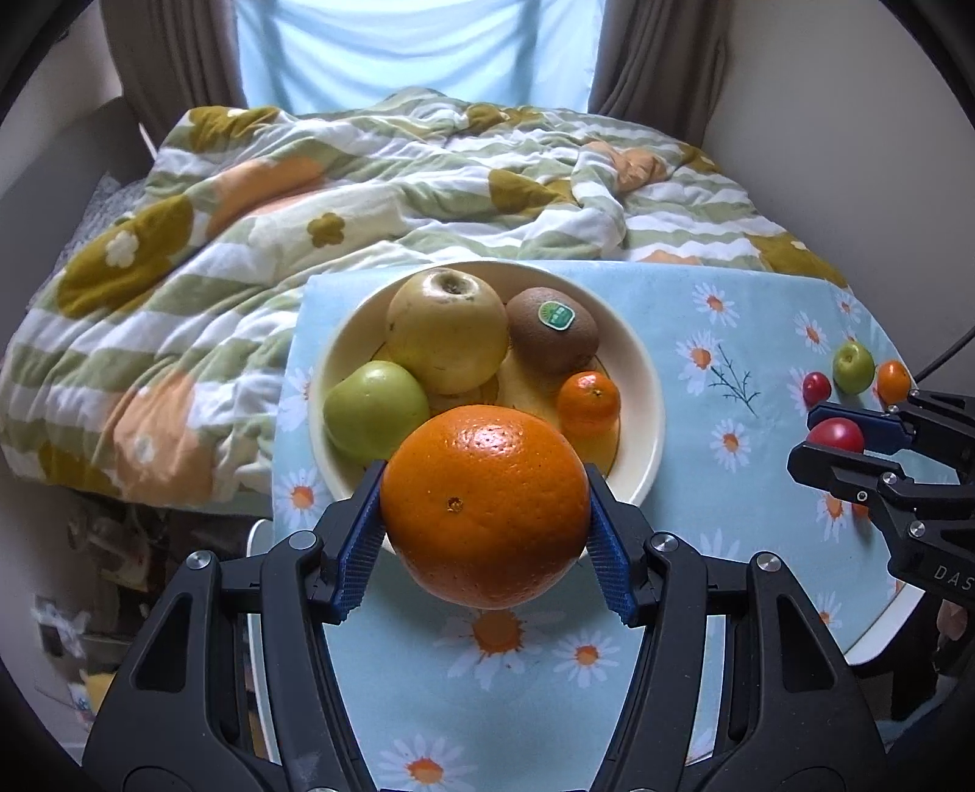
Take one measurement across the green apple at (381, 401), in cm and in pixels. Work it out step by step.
True size ≈ 5.2 cm
Opposite edges: (336, 446), (410, 373)
Size in pixels = √((410 - 336)² + (446 - 373)²) = 104 px
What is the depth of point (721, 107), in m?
0.897
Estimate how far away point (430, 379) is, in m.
0.198
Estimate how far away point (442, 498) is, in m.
0.083
